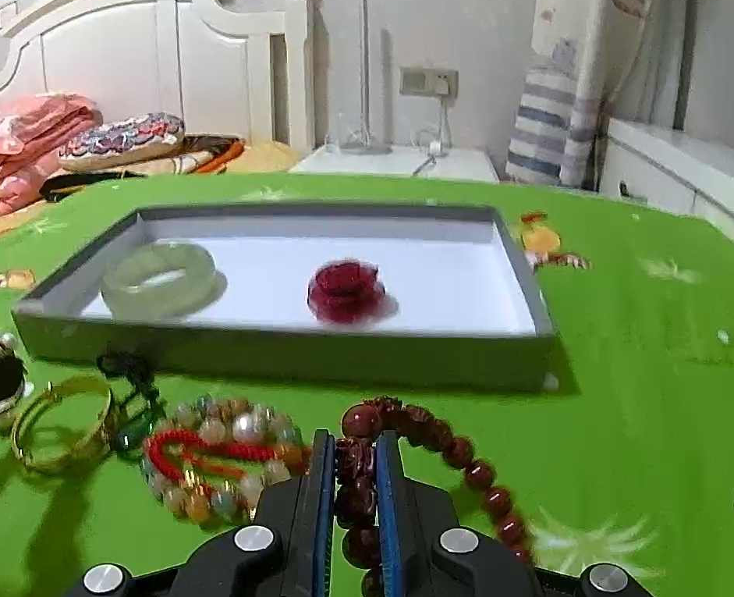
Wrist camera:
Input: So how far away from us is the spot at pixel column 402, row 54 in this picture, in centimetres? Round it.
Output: Close to 131 cm.
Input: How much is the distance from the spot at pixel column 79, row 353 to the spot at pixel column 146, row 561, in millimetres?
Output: It comes to 138 mm.
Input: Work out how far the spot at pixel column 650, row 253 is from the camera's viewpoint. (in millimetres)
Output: Close to 369 mm.
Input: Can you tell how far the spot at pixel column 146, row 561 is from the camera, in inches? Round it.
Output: 5 in or so.
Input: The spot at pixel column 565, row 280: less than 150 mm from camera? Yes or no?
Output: No
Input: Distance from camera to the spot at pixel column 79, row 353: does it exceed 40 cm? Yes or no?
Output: No
